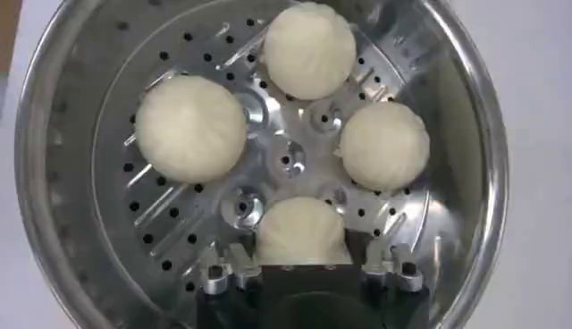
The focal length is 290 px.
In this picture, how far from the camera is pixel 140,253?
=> About 20.2 centimetres
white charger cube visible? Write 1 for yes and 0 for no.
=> 0
